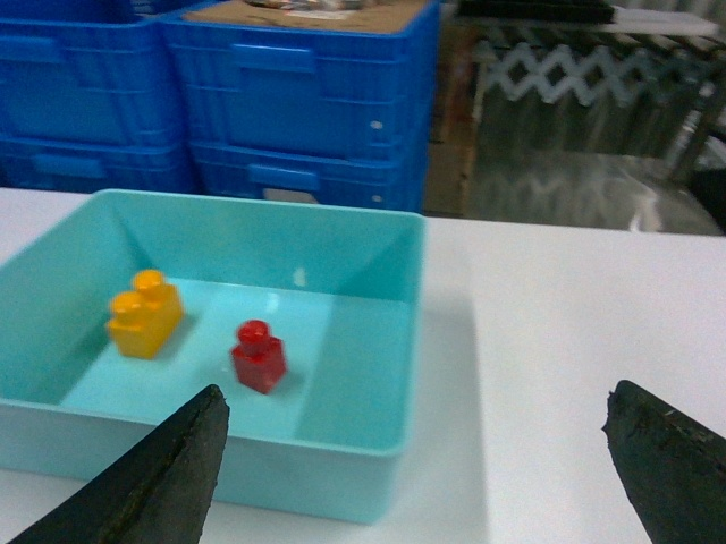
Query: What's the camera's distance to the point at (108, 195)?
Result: I'd estimate 43.0 cm.
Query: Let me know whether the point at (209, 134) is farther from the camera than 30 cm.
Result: yes
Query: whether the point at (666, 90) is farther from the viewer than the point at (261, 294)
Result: yes
